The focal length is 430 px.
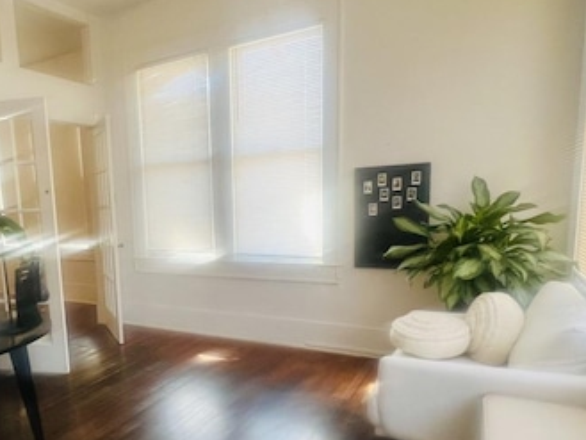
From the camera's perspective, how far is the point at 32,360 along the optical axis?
2869 millimetres

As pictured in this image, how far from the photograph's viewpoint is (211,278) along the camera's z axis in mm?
3957

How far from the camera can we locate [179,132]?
402 cm

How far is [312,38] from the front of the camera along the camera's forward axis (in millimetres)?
3653

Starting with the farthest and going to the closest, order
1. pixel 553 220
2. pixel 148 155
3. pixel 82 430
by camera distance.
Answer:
1. pixel 148 155
2. pixel 553 220
3. pixel 82 430

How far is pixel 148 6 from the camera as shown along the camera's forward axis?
4086 millimetres

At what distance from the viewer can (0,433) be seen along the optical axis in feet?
6.36

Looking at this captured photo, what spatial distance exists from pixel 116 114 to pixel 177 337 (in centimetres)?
232

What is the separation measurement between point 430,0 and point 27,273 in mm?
3170

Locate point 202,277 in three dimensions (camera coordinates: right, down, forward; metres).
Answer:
(-0.90, 0.56, 3.98)

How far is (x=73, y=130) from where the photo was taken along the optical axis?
486 centimetres

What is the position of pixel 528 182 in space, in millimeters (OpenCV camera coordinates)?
(1422, -195, 3248)

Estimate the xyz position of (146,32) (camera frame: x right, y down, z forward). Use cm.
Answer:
(-143, -175, 409)

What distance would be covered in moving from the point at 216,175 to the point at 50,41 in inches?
94.4

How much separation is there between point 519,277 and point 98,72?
397cm

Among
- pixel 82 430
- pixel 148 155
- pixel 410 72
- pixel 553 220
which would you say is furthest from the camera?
pixel 148 155

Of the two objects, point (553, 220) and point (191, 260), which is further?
point (191, 260)

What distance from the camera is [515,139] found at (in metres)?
3.28

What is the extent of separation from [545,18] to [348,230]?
1.70 metres

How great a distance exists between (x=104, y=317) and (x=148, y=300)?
52 centimetres

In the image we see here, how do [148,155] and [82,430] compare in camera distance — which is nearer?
[82,430]

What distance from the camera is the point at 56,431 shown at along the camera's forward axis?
2.01 m

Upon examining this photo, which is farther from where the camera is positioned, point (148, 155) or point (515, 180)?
point (148, 155)
